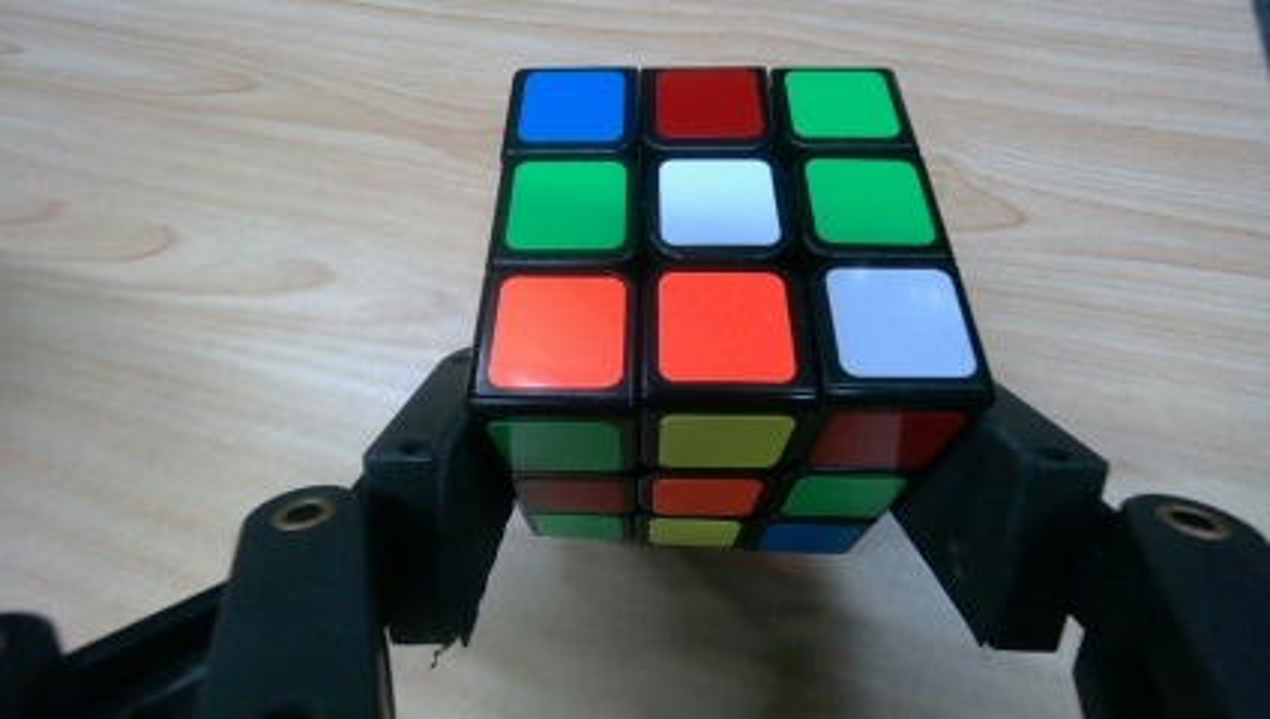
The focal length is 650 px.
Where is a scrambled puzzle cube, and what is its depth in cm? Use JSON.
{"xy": [735, 378], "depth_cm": 6.6}
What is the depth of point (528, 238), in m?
0.075
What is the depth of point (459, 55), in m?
0.209
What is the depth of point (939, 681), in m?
0.110
